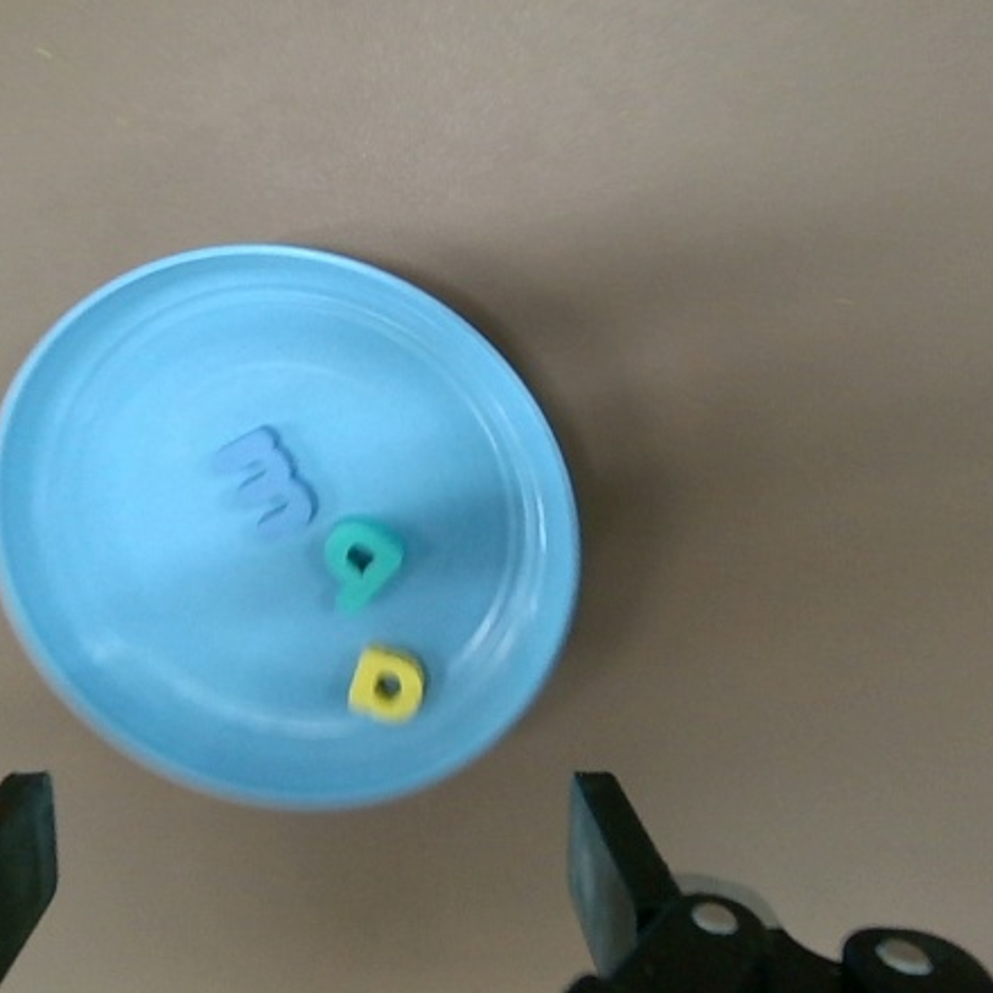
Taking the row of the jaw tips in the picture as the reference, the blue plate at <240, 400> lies above it.
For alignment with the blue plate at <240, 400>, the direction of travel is left.
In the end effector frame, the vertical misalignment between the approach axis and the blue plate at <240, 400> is 7.1 cm up.
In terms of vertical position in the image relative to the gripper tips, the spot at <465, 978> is further down.
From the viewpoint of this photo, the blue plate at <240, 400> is 29.0 cm away.
